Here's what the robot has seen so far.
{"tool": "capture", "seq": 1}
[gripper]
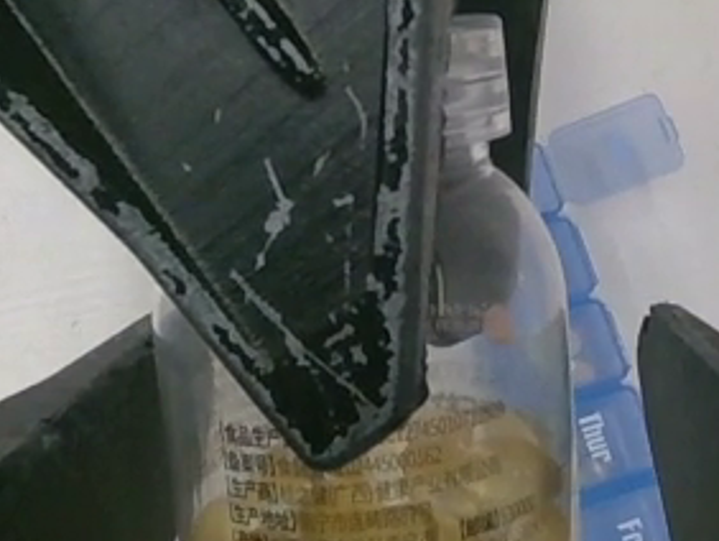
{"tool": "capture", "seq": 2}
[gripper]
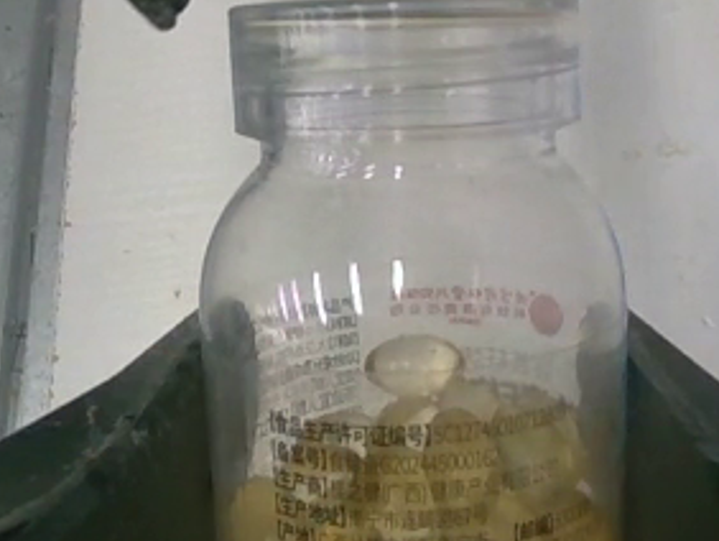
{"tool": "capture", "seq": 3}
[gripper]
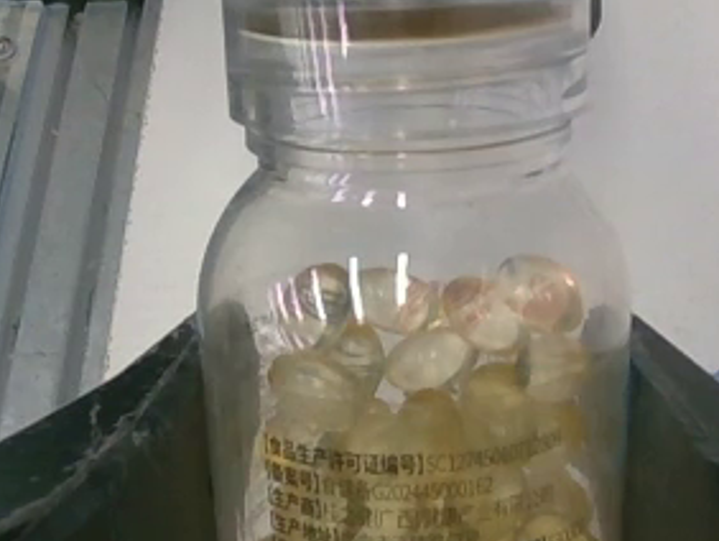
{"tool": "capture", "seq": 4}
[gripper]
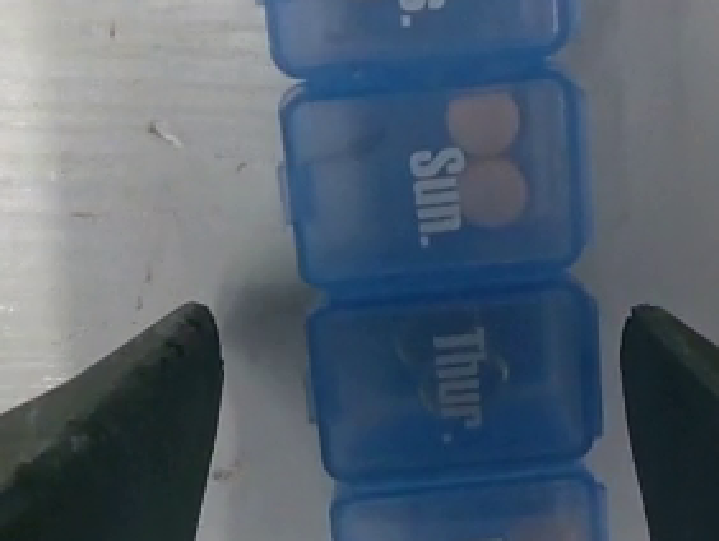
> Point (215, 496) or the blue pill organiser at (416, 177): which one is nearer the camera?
the blue pill organiser at (416, 177)
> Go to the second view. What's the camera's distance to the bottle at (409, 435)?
9.9 cm
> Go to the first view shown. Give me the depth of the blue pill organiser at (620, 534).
28.1 cm
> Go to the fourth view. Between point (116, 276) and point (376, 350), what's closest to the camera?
point (376, 350)
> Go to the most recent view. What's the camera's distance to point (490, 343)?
13.4 cm
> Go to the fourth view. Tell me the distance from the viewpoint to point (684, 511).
11.4 cm
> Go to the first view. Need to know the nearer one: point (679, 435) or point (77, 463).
point (77, 463)
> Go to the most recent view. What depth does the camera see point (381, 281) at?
13.2 cm
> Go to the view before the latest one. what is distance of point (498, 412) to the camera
9.9 cm
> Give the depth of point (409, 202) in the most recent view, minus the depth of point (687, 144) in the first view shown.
-22.1 cm
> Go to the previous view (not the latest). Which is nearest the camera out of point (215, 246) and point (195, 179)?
point (215, 246)
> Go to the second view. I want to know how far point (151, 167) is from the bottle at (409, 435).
25.3 cm
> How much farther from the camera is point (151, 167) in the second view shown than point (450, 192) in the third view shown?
23.8 cm
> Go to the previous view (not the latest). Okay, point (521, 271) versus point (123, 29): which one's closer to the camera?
point (521, 271)
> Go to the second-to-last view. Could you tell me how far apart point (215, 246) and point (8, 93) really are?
40.0 cm
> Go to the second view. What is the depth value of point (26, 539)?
7.3 cm
